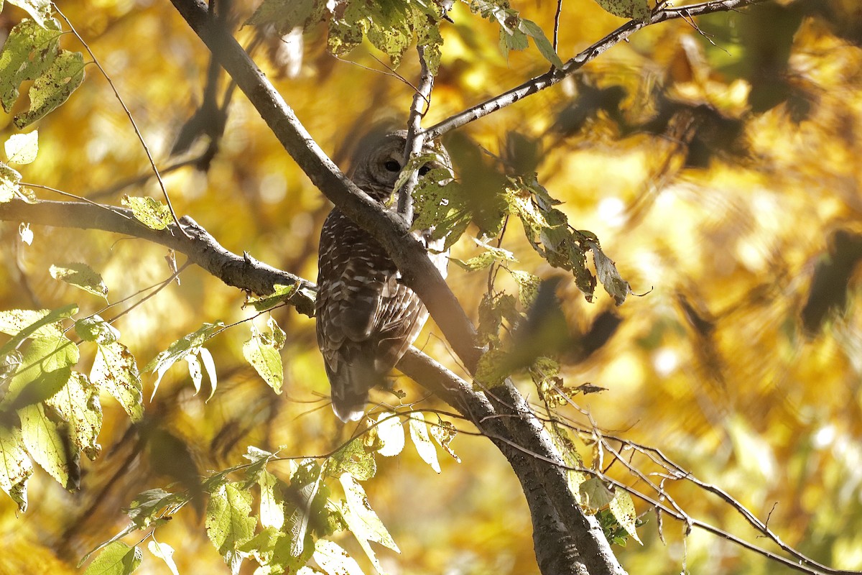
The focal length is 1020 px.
Question: Compared with the backlit leaf near (x=119, y=377), is the spot at pixel (x=378, y=433) closer to the camera? True or false?
Answer: false

Question: Is the camera more than 3 ft away from the green leaf near (x=303, y=502)? True or false?
Answer: true

Question: How far is the green leaf near (x=303, y=502) away from the spot at pixel (x=533, y=353)?
Answer: 1.3 ft

Question: I need to know: is the spot at pixel (x=8, y=470) over 6 ft from the camera? True or false?
Answer: false

Question: Estimate depth: the spot at pixel (x=36, y=29).
Answer: 4.2 ft

Question: What is the distance between the camera and the spot at pixel (x=533, y=353)?
Answer: 4.2 ft

